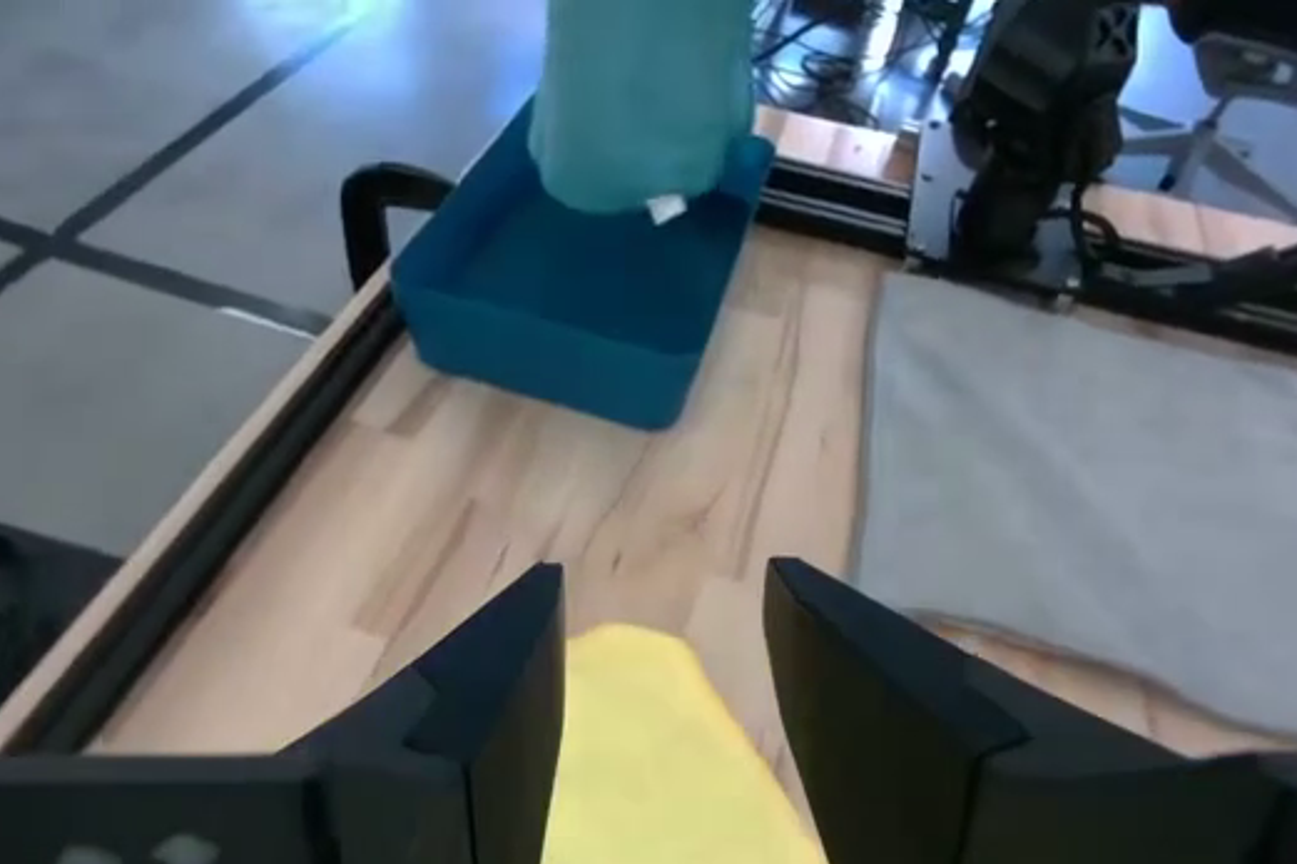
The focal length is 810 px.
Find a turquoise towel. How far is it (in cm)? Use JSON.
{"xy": [643, 98], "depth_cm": 48.4}
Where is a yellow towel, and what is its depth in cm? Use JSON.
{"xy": [670, 822], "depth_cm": 33.6}
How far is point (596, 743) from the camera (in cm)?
35.6
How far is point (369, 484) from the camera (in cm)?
43.9
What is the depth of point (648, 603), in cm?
40.4
